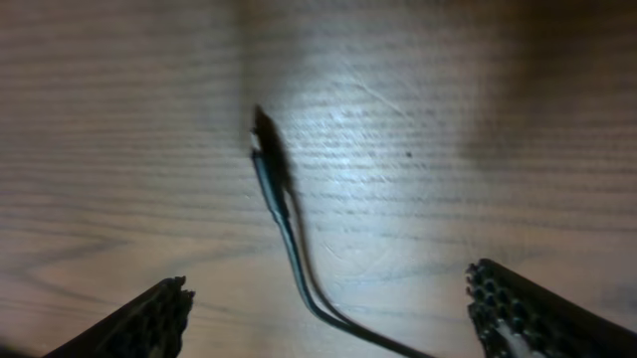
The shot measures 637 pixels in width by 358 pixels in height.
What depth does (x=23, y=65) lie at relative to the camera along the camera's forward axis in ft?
0.34

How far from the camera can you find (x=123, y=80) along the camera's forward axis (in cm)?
10.3

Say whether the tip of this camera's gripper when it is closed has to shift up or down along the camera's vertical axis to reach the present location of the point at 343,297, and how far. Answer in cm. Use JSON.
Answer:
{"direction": "down", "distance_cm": 2.7}

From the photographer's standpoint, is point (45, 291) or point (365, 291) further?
point (45, 291)

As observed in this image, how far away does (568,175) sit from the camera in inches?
4.06

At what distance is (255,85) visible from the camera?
0.321ft

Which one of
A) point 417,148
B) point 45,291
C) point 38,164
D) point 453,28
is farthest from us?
point 45,291

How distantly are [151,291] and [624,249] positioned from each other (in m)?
0.16

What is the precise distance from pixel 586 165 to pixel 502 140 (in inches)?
1.12

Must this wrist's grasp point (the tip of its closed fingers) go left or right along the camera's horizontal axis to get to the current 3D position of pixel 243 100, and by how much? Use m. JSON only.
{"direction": "left", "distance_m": 0.023}

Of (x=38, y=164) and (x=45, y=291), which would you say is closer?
(x=38, y=164)

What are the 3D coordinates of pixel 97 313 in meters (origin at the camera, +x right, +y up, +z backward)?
(-0.152, -0.095, -0.223)

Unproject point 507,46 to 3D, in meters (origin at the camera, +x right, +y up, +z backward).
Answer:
(0.049, 0.034, -0.082)

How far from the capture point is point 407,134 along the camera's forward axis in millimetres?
102

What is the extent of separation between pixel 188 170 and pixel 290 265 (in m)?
0.06

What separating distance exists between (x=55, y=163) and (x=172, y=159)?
5.4 centimetres

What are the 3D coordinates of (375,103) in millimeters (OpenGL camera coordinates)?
(18, 22, -97)

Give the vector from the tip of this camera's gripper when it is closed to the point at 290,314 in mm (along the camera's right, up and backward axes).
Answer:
(-14, -44, -90)

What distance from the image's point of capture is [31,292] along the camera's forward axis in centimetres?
21.4

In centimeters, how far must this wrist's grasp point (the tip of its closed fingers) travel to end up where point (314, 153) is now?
4.6

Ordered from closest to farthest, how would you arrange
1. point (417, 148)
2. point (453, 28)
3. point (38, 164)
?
point (453, 28)
point (417, 148)
point (38, 164)

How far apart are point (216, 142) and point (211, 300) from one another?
0.12 meters

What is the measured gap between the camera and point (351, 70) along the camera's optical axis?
0.299ft

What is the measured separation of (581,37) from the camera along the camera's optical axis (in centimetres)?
7.8

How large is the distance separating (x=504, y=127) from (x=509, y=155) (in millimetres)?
11

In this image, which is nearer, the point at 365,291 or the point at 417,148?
the point at 417,148

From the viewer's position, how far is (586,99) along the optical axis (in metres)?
0.09
